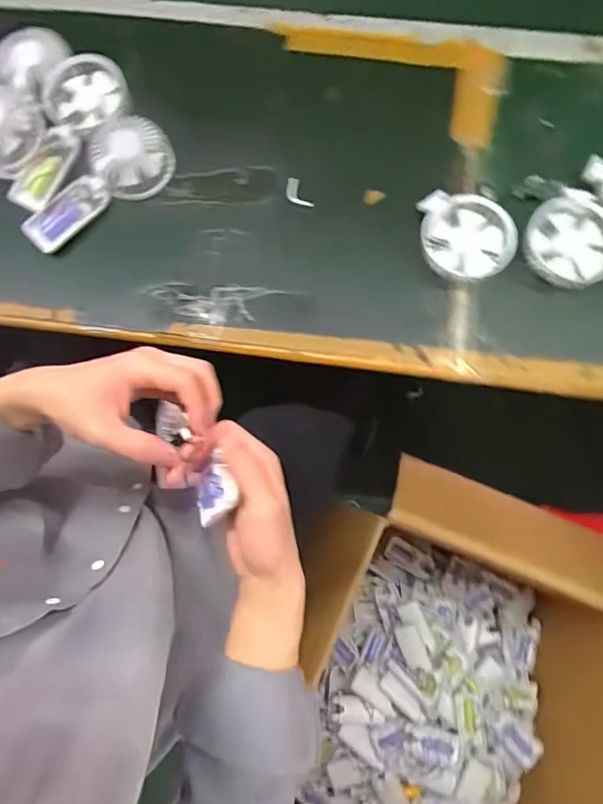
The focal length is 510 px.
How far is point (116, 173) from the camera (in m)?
0.53
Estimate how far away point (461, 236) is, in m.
0.53
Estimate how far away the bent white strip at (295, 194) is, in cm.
57.4
